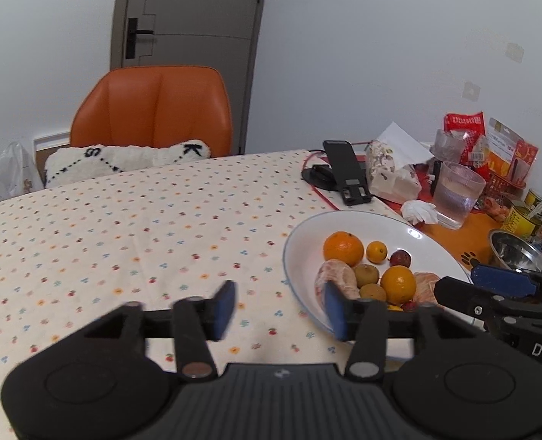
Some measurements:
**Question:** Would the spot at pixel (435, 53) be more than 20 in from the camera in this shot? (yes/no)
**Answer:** Yes

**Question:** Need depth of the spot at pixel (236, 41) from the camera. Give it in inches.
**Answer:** About 58.3 in

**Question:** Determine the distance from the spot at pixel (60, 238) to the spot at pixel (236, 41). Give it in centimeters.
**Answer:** About 163.5 cm

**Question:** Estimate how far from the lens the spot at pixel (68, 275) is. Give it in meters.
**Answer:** About 0.238 m

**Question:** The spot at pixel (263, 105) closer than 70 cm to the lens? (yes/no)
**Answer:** No

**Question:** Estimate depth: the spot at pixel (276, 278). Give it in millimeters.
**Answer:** About 286 mm

